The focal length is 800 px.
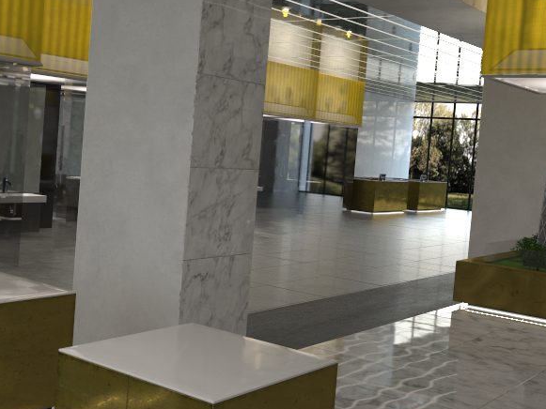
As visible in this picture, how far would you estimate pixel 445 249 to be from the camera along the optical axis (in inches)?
1015

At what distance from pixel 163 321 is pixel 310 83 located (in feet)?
82.6

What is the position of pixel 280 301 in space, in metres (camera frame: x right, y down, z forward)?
(0.08, 1.67, 14.27)

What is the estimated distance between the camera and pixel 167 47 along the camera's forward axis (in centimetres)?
866

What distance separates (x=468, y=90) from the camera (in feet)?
129

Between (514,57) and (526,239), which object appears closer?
(514,57)

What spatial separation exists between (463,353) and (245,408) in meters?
7.56

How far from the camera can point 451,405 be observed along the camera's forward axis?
30.7 feet

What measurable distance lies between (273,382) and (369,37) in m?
19.1

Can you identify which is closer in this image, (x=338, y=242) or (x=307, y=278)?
(x=307, y=278)

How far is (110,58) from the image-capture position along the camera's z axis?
909 centimetres

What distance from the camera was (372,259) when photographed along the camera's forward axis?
2150 centimetres

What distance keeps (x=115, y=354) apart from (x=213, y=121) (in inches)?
156

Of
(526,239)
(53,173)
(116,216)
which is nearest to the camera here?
(116,216)

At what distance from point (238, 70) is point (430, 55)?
18.8 m

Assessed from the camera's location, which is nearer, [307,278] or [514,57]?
[514,57]

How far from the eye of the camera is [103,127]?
30.0 ft

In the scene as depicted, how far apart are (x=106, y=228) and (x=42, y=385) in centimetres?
251

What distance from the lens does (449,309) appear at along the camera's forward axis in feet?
50.6

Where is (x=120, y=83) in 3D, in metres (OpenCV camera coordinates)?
(-1.72, -1.39, 9.01)

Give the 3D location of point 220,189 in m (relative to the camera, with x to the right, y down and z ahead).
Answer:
(-0.59, -0.17, 9.06)

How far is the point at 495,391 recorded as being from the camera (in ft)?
33.4

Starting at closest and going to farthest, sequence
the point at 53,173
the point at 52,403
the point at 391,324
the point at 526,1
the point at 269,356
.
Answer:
1. the point at 269,356
2. the point at 52,403
3. the point at 391,324
4. the point at 526,1
5. the point at 53,173
